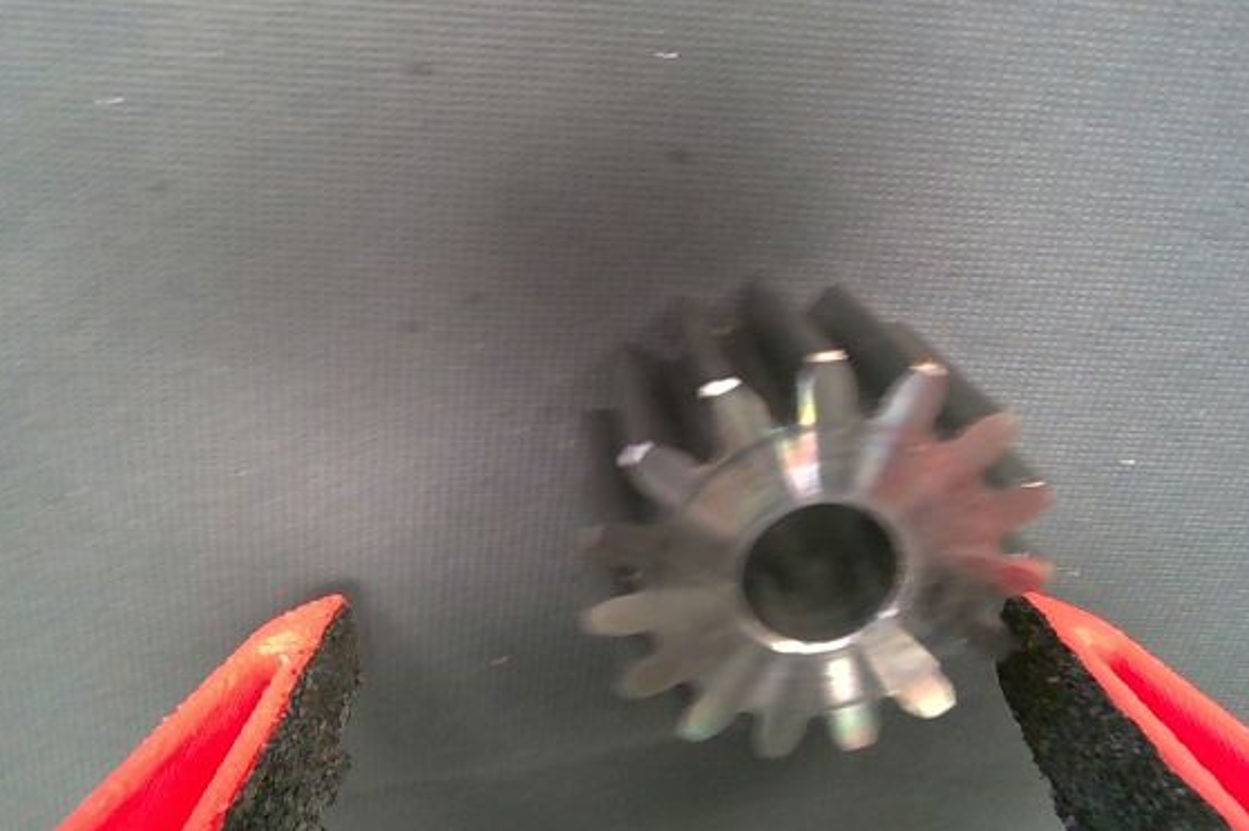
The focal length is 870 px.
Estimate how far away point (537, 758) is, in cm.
11.4
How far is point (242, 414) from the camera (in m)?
0.09
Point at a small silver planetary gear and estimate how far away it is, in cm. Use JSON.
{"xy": [807, 561], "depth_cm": 8.1}
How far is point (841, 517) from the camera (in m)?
0.08
